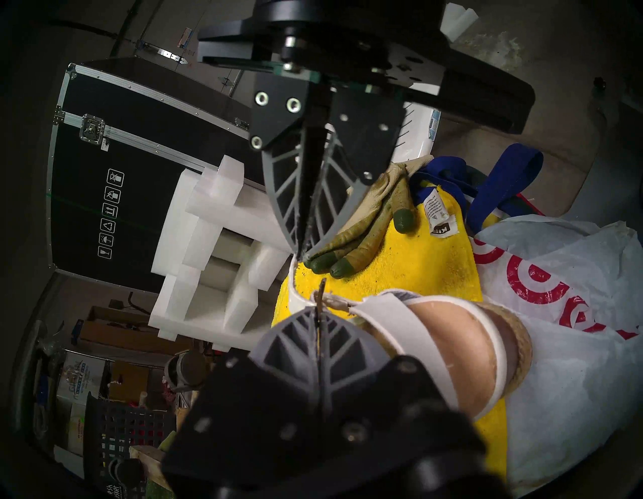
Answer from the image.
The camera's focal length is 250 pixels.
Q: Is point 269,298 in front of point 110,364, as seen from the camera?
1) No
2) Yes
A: 2
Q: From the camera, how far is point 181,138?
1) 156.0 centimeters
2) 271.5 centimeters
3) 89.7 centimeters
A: 3
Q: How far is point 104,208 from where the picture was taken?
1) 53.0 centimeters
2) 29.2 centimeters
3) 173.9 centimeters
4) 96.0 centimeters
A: 4
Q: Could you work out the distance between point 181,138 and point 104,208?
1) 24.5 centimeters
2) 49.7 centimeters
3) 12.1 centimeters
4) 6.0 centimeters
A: 2
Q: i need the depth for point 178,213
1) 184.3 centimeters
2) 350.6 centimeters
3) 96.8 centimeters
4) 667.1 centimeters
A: 3
